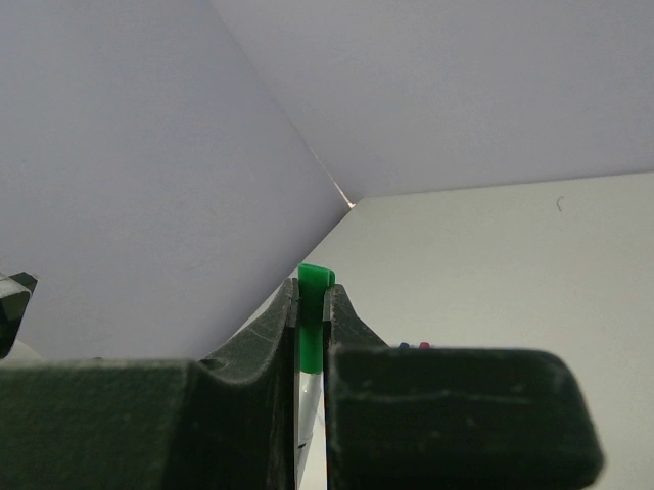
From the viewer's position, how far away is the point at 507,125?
58.5cm

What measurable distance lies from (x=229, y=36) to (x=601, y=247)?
0.773 meters

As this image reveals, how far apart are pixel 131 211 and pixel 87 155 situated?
0.116 metres

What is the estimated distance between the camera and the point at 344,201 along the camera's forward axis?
101.7 centimetres

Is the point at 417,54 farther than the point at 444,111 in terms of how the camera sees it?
No

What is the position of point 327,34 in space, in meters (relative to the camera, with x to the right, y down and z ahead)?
(-0.012, -0.352, 0.676)

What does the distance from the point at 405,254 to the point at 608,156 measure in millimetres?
313

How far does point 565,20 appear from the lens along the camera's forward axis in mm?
447

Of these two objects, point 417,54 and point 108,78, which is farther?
point 108,78

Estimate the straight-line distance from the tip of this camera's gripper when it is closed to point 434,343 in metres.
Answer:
0.370

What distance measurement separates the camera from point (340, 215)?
101.0cm

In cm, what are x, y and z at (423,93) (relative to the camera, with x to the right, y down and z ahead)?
(14.2, -23.8, 64.0)

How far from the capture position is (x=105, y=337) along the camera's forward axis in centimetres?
70.6

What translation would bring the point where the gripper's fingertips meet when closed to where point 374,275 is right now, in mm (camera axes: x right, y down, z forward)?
(69, 38, 522)

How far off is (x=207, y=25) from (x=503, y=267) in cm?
72.2

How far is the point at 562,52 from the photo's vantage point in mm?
472

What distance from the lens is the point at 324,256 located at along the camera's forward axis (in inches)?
32.55

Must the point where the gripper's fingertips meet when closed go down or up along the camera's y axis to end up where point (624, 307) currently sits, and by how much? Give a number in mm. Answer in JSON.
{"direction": "down", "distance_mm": 47}

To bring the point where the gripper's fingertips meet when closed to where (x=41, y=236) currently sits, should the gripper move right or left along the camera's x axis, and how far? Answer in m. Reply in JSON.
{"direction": "left", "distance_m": 0.475}

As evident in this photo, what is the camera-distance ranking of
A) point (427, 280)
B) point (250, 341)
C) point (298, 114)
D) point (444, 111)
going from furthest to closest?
point (298, 114)
point (444, 111)
point (427, 280)
point (250, 341)

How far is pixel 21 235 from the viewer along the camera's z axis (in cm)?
63.1

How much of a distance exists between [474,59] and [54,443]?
618 millimetres

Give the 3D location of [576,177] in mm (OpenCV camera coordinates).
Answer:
(348, -93, 572)

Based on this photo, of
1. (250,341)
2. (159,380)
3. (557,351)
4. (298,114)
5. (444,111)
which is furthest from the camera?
(298,114)

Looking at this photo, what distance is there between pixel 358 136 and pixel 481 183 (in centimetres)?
26.4

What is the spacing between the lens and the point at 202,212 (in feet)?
2.638

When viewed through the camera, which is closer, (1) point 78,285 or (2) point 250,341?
(2) point 250,341
